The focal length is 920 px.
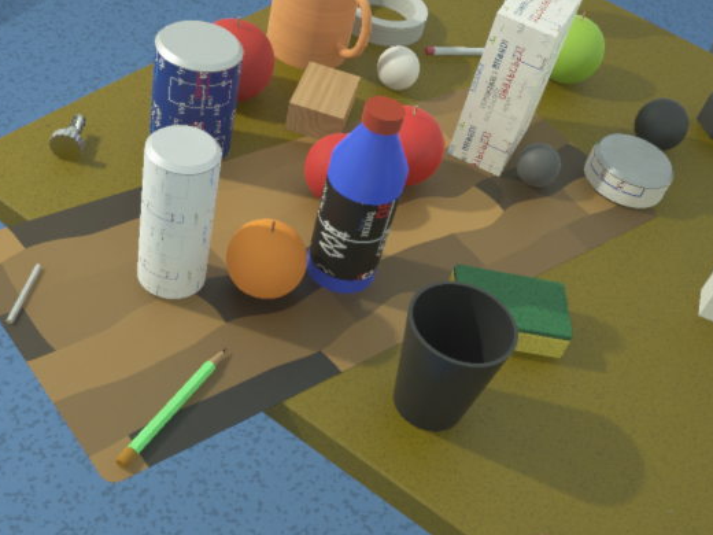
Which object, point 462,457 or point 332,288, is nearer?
point 462,457

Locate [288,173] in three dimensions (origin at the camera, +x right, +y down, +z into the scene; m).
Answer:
(-0.063, -0.087, 0.856)

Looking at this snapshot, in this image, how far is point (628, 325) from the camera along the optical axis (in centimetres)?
80.8

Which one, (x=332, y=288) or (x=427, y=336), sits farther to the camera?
(x=332, y=288)

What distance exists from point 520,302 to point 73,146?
1.324 feet

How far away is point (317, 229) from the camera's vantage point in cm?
73.9

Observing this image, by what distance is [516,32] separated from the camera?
2.712ft

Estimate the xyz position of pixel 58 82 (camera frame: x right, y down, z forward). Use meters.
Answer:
(-0.691, -0.427, 2.137)

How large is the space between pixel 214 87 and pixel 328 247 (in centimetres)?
17.0

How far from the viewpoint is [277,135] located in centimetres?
89.5

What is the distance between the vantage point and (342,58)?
100.3cm

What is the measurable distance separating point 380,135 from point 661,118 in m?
0.44

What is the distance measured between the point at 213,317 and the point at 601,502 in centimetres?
32.3

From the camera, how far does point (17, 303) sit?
2.216 ft

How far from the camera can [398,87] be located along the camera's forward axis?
3.209 ft

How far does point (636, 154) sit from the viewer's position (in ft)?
3.09
